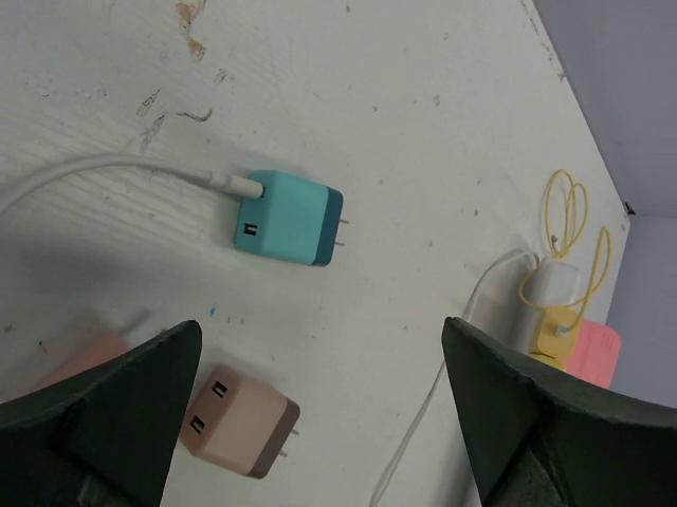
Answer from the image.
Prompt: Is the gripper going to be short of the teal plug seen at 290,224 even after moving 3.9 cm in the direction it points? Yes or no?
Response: Yes

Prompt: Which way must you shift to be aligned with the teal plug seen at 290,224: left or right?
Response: Left

